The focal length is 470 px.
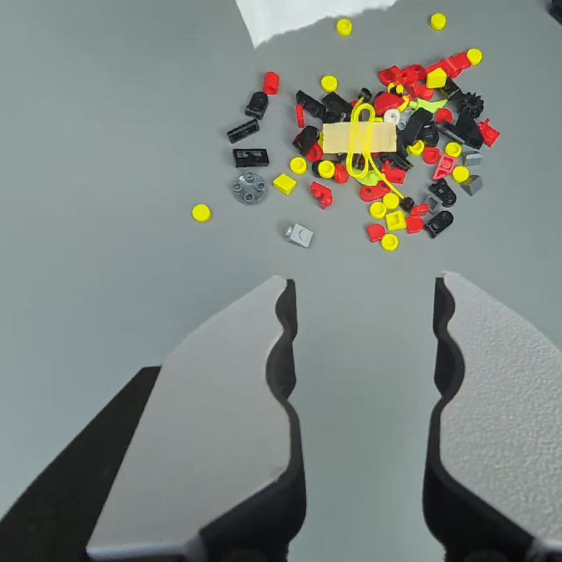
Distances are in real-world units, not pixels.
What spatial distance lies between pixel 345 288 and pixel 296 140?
0.08 meters

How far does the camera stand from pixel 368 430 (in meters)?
0.20

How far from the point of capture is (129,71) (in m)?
0.26

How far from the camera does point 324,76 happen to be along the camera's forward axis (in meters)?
0.25

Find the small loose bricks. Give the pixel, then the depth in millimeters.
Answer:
(366, 146), 224 millimeters

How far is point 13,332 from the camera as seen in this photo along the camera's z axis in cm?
23.3

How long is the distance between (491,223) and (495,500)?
18.5cm

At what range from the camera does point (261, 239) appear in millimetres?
232

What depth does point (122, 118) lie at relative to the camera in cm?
25.7

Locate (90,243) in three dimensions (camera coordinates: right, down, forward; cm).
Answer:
(-8.4, -1.6, 24.1)

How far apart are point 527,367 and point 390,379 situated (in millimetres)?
126

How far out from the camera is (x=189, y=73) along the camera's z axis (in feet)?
0.85

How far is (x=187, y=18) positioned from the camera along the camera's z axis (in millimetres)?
269

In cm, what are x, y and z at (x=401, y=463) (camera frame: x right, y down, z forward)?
(5.4, 8.0, 19.5)

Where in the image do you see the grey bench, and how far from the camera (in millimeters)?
(20, 237), 246 millimeters
